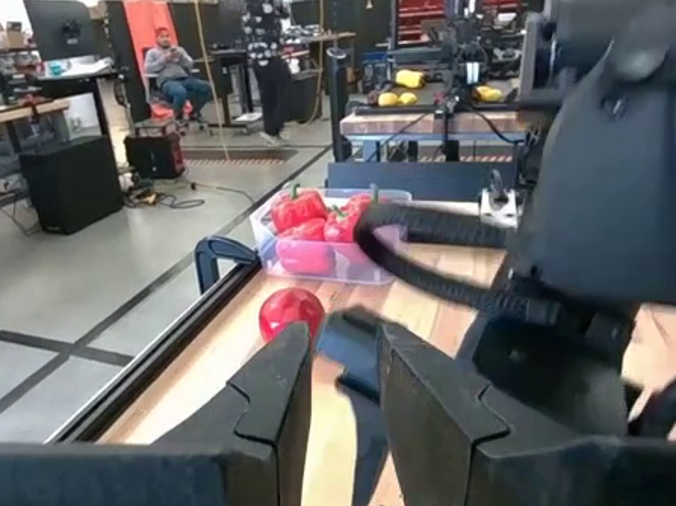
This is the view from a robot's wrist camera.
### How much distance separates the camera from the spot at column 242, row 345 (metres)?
0.51

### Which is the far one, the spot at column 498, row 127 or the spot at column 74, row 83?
spot at column 74, row 83

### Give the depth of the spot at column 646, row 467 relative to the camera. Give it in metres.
0.04

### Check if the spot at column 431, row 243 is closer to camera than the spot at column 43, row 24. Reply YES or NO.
YES

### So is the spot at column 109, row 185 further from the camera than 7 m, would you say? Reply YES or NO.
NO

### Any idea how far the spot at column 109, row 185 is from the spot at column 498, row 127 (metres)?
2.92

